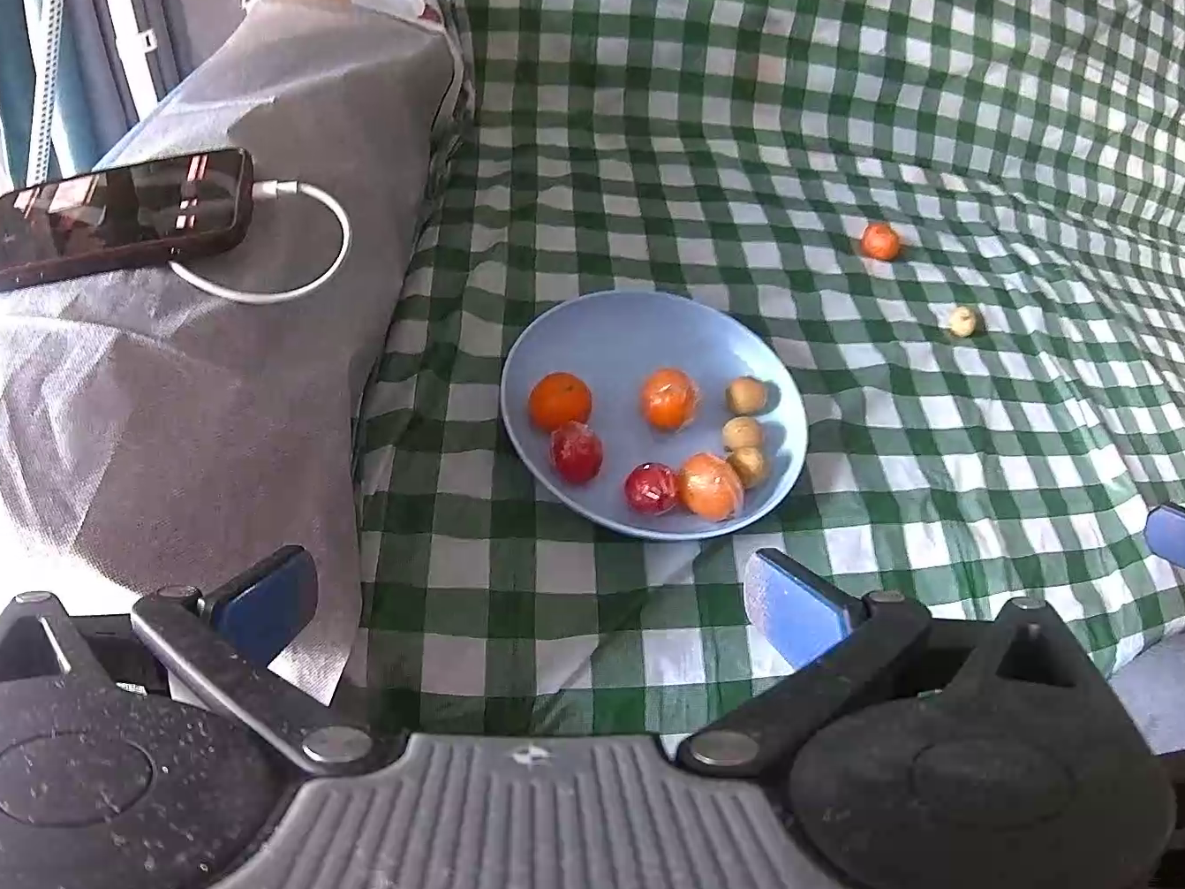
> Scanning the photo from the right edge inward, does the black phone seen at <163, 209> show up later than the small orange fruit seen at <668, 392>?
yes
> If each were laid down on its own shelf, which would need the shorter shelf, the small orange fruit seen at <668, 392> or the light blue plate seen at <605, 337>?
the small orange fruit
> Dragging both straight at the camera, does the black phone reach it before the pale round fruit seen at <742, 432>?
yes
> A hand reaching in from which edge of the photo is more likely to knock the black phone, left or right?
left
> Should the robot plan a narrower path for the small orange fruit seen at <668, 392> than for the light blue plate seen at <605, 337>?
yes
> For a time-of-flight sensor at the lens, would the black phone or the small orange fruit seen at <668, 392> return its echo earlier? Answer the small orange fruit seen at <668, 392> or the black phone.
the black phone
